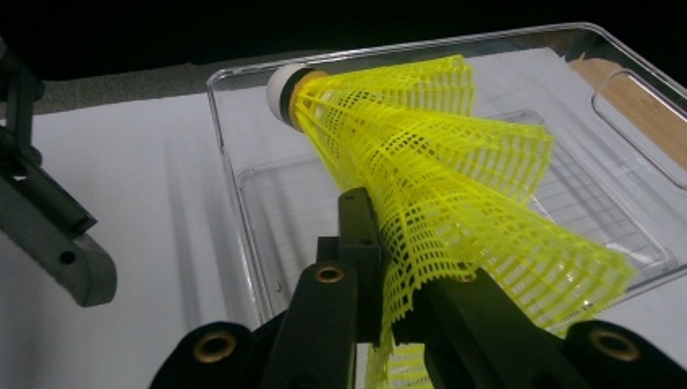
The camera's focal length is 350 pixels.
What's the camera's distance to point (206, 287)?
About 0.18 m.
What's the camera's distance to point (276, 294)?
About 0.18 m.
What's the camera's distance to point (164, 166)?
About 0.22 m.
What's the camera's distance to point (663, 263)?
About 0.22 m.
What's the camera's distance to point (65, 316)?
About 0.17 m.
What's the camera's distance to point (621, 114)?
About 0.31 m.
